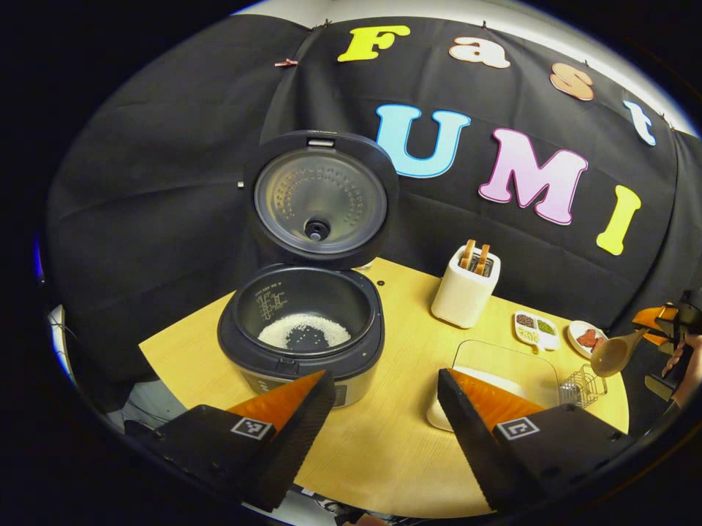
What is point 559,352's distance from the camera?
39.2cm

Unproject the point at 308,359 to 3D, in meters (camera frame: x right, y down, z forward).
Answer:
(-0.053, 0.124, 0.246)

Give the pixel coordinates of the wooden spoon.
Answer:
[613,356]

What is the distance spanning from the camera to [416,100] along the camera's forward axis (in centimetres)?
62.0

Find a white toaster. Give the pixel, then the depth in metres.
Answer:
(466,288), 0.478 metres

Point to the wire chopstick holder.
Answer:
(582, 385)

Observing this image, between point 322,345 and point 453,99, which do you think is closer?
point 322,345

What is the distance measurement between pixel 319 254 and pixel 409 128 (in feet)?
2.06

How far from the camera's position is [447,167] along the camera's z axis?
0.66 m

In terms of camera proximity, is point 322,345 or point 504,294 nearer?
point 322,345

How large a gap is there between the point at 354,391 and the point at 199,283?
2.883 ft

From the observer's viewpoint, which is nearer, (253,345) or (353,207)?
(253,345)

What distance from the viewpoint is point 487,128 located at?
0.55m

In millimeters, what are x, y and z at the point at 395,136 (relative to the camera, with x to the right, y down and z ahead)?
(138, -509, 706)

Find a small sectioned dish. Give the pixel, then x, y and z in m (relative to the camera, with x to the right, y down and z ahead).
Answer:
(534, 328), at (0.518, 0.216, 0.490)

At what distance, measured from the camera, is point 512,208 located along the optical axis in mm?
595

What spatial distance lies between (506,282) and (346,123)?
901 millimetres

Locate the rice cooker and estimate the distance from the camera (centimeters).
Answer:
(299, 353), 24.4 centimeters

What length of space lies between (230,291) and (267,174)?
35.15 inches

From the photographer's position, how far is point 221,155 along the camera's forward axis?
29.06 inches

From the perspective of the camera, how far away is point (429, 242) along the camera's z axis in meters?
0.77

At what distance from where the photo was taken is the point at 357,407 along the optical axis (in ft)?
1.04
